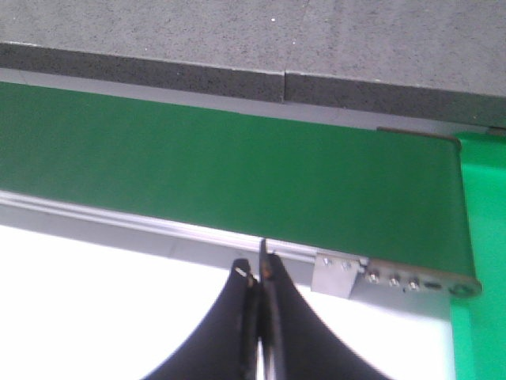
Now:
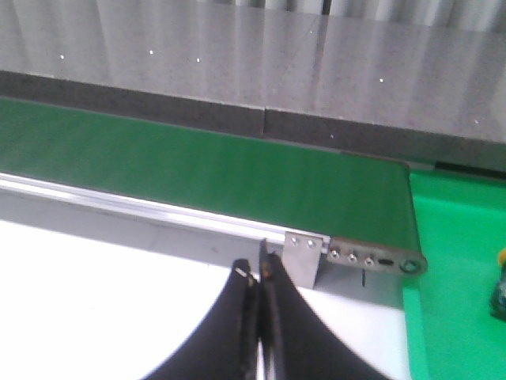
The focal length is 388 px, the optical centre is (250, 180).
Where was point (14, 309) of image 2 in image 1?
[37, 338]
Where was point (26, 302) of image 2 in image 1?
[48, 329]
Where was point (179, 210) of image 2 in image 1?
[194, 230]
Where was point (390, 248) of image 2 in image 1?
[439, 272]
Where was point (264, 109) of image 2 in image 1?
[284, 74]
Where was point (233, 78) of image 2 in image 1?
[245, 26]
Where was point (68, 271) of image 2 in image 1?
[86, 288]
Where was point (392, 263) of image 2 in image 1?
[440, 287]
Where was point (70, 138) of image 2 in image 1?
[65, 132]
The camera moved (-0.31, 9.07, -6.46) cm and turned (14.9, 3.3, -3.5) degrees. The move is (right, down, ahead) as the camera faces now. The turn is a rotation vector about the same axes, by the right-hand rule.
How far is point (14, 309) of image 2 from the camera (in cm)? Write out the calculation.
In image 1: (37, 338)
Lens distortion: small
Without the rotation = (37, 338) rotated by (-14.9, -3.3, 3.5) degrees = (-45, 465)
Disparity in y = 465 - 309 = 156 px
Pixels from centre = 465 - 180 = 285 px
Depth = (focal length · move down - pixels from centre · move ahead) / disparity = (388 · 9.07 - 285 · (-6.46)) / 156 = (3519.16 - (-1841.1)) / 156 = 5360.26 / 156 = 34.4 cm
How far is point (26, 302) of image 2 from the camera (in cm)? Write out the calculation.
In image 1: (48, 329)
Lens distortion: small
Without the rotation = (48, 329) rotated by (-14.9, -3.3, 3.5) degrees = (-29, 453)
Disparity in y = 453 - 302 = 151 px
Pixels from centre = 453 - 180 = 273 px
Depth = (focal length · move down - pixels from centre · move ahead) / disparity = (388 · 9.07 - 273 · (-6.46)) / 151 = (3519.16 - (-1763.58)) / 151 = 5282.74 / 151 = 35.0 cm
